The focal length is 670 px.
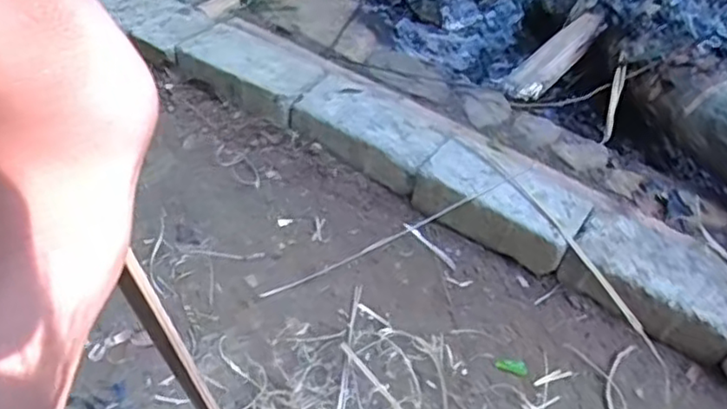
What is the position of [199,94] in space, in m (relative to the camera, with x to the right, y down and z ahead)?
(-0.244, -0.165, 1.005)

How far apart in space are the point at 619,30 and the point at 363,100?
0.437 metres

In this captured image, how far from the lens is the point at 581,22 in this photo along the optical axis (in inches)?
43.50

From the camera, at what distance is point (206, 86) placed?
1.007 metres

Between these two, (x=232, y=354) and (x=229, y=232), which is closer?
(x=232, y=354)

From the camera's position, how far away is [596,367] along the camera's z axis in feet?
2.564

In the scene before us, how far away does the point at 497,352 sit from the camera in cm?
77.8

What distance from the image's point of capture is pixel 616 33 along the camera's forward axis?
1.075 metres

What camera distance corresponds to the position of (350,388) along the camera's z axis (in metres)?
0.708

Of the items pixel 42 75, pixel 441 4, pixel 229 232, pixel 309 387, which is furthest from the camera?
pixel 441 4

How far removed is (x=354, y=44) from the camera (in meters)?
1.080

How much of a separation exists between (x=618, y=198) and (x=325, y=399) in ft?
1.573

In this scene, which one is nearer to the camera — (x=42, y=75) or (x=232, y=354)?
(x=42, y=75)

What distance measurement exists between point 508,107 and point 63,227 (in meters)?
0.937

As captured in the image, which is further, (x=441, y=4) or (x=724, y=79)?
(x=441, y=4)

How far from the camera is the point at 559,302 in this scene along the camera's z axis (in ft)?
2.761

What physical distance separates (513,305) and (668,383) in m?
0.192

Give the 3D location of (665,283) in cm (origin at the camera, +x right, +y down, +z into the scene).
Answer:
(35.4, 9.3, 79.0)

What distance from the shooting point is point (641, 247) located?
827 mm

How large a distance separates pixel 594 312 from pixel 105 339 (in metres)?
0.577

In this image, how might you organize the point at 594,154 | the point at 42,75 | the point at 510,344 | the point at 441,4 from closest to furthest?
the point at 42,75 < the point at 510,344 < the point at 594,154 < the point at 441,4

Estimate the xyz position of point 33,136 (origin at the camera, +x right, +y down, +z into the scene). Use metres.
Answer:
(-0.073, -0.015, 0.150)

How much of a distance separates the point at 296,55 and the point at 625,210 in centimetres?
52.1
